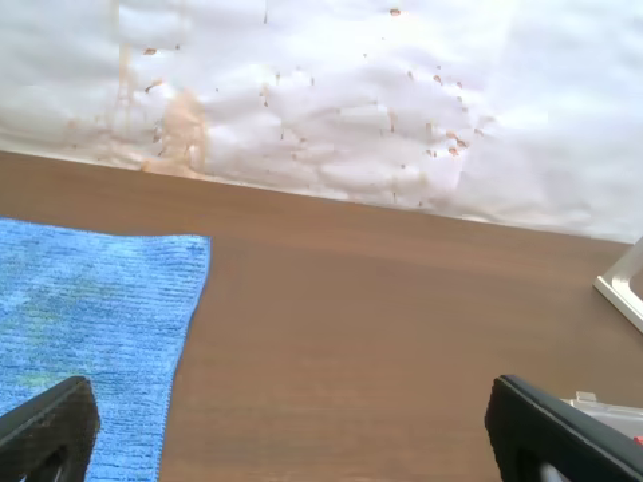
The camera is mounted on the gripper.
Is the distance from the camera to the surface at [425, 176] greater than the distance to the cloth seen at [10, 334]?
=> Yes.
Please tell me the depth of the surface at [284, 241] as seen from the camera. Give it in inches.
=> 19.6
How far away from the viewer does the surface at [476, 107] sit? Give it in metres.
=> 0.595
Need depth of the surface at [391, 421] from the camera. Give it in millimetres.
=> 312
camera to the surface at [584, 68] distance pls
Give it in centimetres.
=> 58.6
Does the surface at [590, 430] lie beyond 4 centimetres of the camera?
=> Yes.
